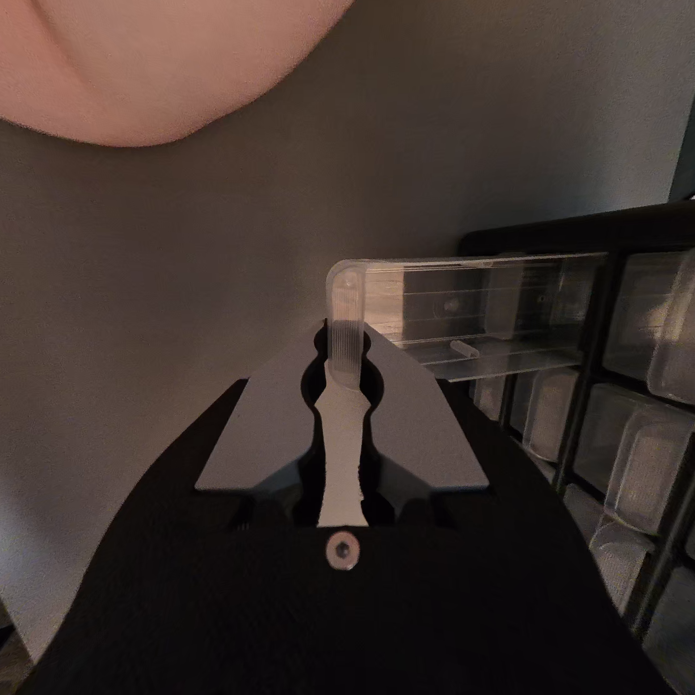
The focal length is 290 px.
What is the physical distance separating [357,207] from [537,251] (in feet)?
0.380

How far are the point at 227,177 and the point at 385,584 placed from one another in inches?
8.34

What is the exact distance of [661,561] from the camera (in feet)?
0.390

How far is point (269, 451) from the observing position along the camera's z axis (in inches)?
2.83

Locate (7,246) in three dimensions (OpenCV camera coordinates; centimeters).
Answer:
(-19.2, -5.7, 16.5)

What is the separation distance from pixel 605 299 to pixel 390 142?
159 mm

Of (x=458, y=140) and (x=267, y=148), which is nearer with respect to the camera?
(x=267, y=148)

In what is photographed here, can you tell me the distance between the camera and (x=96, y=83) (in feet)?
0.359

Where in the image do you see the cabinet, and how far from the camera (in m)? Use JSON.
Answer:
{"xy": [586, 413], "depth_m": 0.148}

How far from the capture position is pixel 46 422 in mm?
195

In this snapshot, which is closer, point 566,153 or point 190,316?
point 190,316

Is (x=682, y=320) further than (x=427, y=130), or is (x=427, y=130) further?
(x=427, y=130)

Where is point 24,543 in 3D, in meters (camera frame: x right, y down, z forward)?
(-0.237, 0.144, 0.214)

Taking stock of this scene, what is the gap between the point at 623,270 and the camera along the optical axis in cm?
12.9

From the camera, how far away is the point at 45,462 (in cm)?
20.2

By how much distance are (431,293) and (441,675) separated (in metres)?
0.157

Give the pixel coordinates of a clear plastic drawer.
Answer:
[470,308]

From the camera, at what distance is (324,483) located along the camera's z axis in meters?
0.260

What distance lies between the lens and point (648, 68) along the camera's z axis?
223 millimetres
